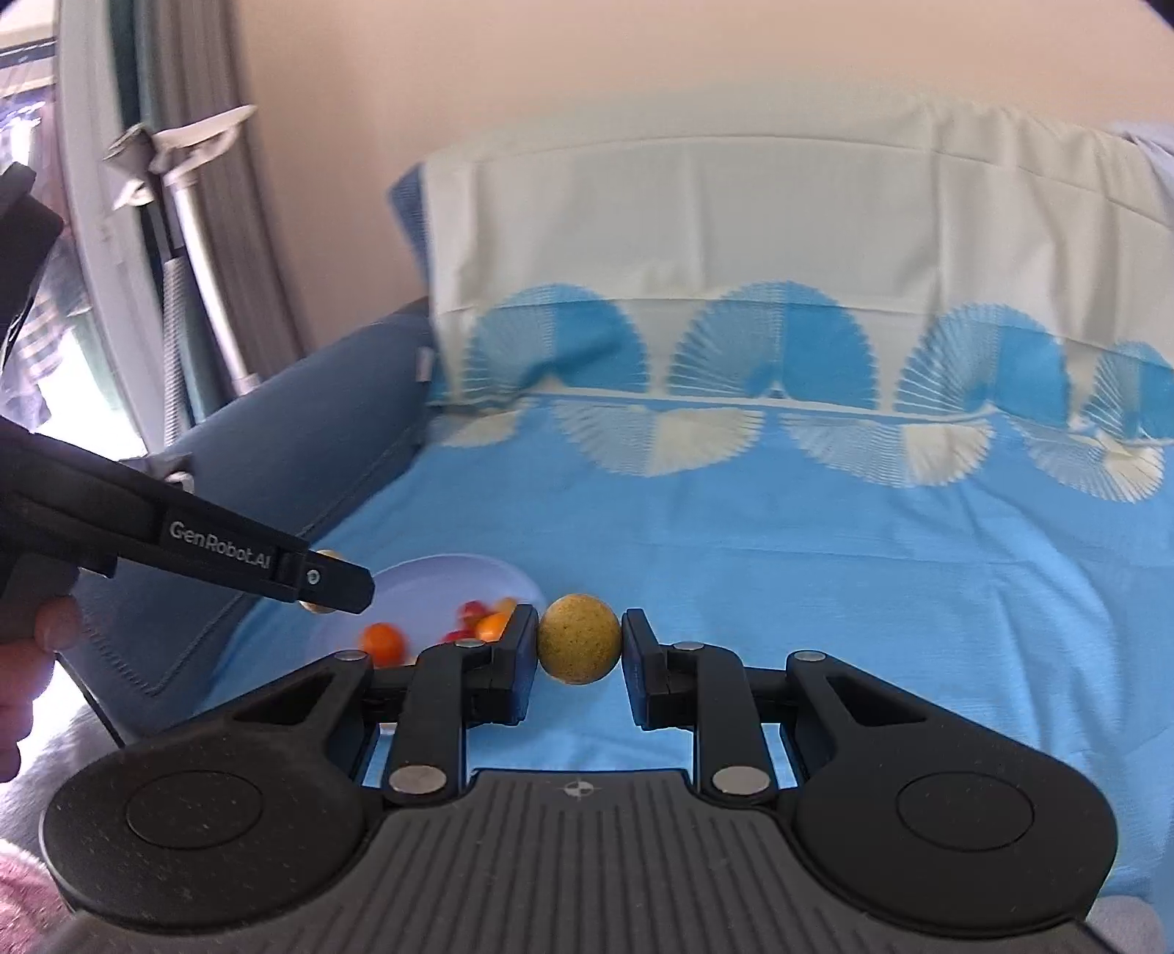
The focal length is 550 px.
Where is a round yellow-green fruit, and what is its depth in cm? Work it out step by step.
Location: (580, 627)
Endpoints: (578, 594), (578, 684)
Size in the image = 684 - 594 = 90 px
True size ≈ 2.3 cm
Depth = focal length × true size / size in the image = 550 × 2.3 / 90 = 14.1 cm
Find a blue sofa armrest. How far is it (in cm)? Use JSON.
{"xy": [303, 448], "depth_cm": 54.4}
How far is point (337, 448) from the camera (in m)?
0.586
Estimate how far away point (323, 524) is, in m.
0.560
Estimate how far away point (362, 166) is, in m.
0.831
